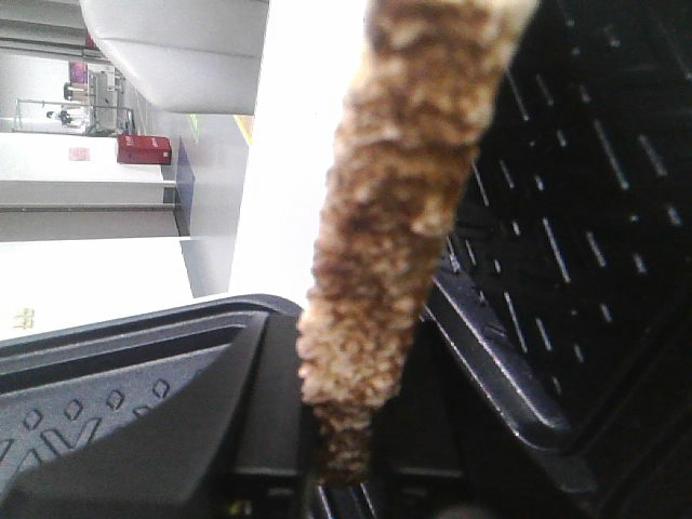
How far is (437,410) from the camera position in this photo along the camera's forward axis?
0.083m

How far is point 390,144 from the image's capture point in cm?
6.1

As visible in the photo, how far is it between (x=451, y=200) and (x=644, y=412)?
3.13 inches

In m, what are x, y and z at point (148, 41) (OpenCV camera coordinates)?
(-0.416, -0.407, 1.121)

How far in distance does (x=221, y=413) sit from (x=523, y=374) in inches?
3.71

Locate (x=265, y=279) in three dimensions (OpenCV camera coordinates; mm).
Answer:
(-82, 44, 531)

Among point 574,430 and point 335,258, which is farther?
point 574,430

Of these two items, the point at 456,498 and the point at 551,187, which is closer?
the point at 456,498

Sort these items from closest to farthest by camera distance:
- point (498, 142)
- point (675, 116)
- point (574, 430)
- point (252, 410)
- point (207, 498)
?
1. point (207, 498)
2. point (252, 410)
3. point (675, 116)
4. point (574, 430)
5. point (498, 142)

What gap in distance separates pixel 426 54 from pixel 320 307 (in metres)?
0.037

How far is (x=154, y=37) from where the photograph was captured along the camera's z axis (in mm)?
1122

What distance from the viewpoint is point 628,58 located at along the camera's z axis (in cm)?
11.5

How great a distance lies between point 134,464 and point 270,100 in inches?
18.64

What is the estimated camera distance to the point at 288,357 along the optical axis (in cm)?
9.7

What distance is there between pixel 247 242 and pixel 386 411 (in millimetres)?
520

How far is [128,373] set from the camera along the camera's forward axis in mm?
182

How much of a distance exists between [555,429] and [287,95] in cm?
39.1

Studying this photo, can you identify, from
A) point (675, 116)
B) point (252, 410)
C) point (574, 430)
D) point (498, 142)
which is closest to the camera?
point (252, 410)

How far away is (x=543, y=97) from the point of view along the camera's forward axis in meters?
0.137

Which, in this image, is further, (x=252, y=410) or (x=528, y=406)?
(x=528, y=406)

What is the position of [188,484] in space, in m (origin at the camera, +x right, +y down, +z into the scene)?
(-0.018, 0.028, 0.060)

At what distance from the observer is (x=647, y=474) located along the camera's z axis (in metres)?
0.111

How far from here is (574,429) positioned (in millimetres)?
127
